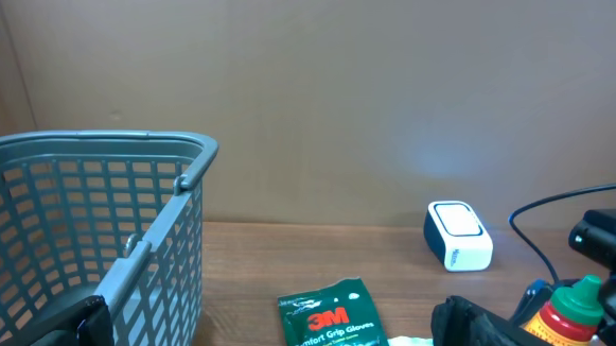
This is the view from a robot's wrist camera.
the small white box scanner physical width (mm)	103
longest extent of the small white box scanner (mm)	145
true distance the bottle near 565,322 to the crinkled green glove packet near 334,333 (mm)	253
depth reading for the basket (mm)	508
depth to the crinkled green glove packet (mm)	462
